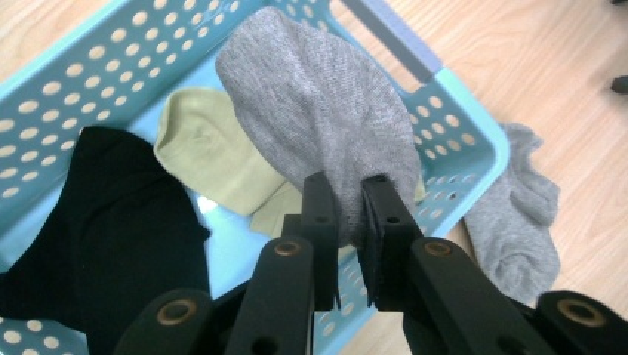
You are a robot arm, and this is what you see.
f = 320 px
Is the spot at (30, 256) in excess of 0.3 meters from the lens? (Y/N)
N
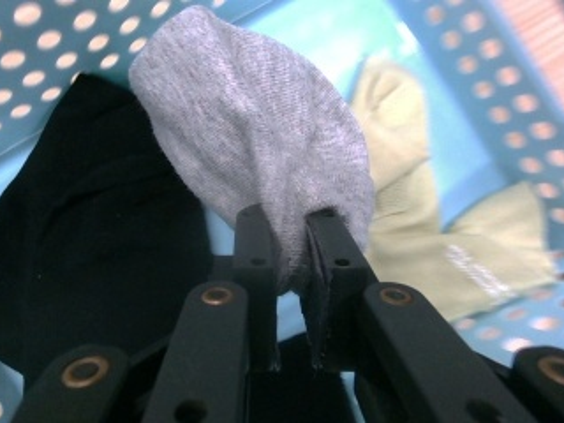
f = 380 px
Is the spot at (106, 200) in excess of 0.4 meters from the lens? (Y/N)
N
